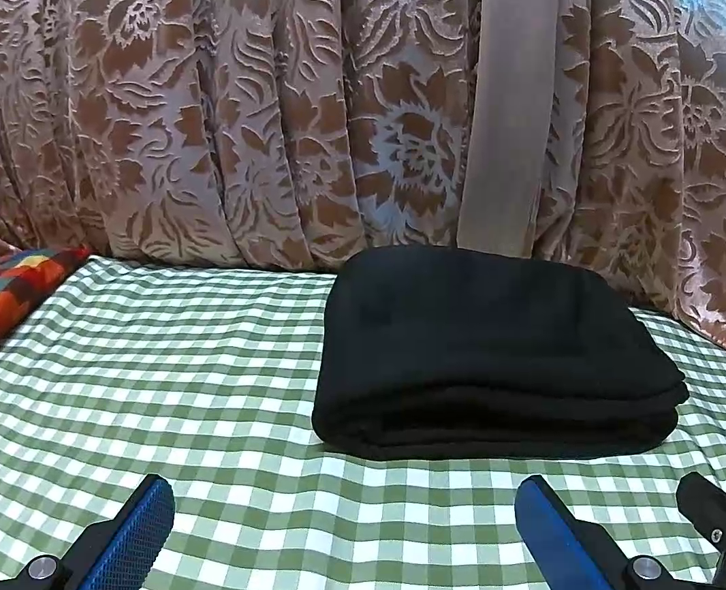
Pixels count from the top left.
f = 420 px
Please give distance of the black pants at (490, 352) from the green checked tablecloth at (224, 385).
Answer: 217 millimetres.
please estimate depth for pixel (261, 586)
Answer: 177 millimetres.
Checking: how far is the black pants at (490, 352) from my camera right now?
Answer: 279 millimetres.
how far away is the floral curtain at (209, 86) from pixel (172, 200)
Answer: 163 millimetres.
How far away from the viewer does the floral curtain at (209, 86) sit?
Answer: 444 millimetres.
